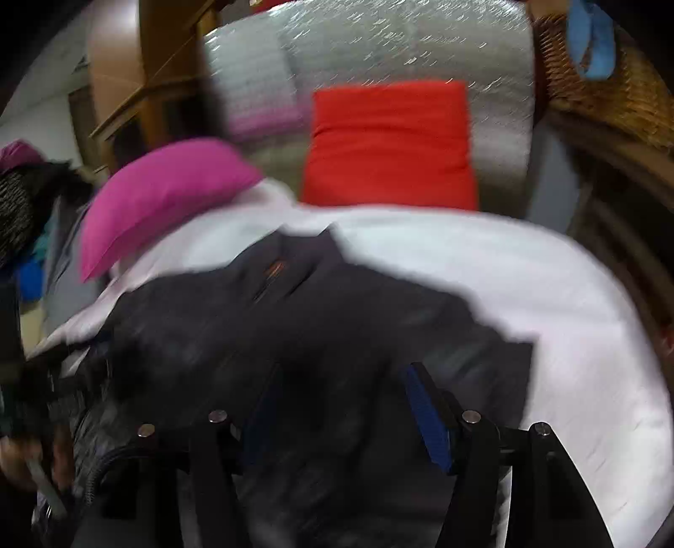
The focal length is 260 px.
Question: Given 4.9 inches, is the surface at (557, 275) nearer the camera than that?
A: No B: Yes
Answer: A

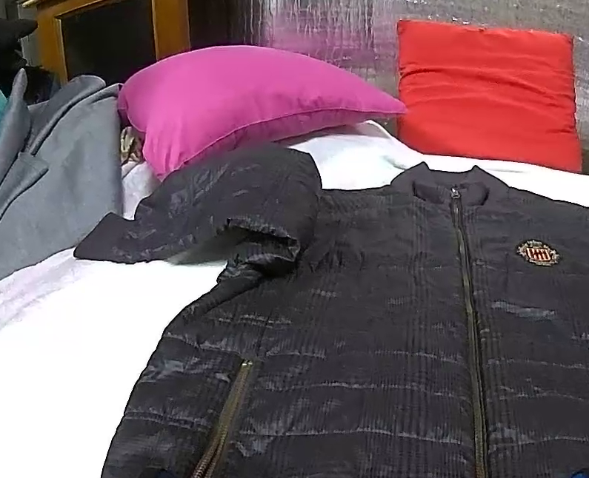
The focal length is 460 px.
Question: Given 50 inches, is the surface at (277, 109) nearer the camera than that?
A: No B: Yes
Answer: B

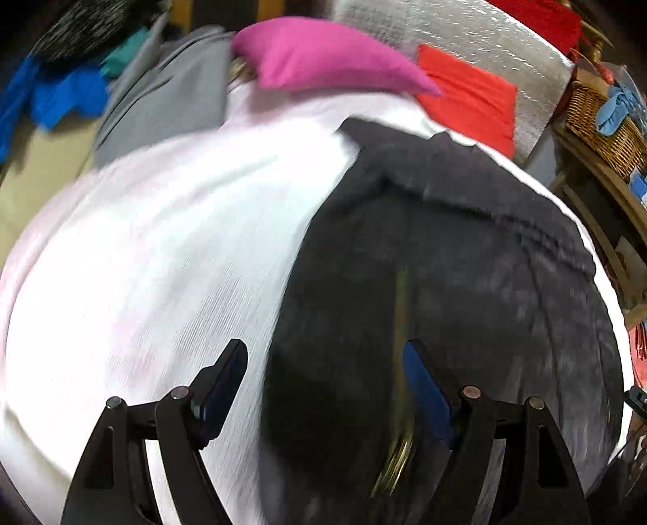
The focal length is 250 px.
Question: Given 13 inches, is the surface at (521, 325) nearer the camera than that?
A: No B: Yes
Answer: B

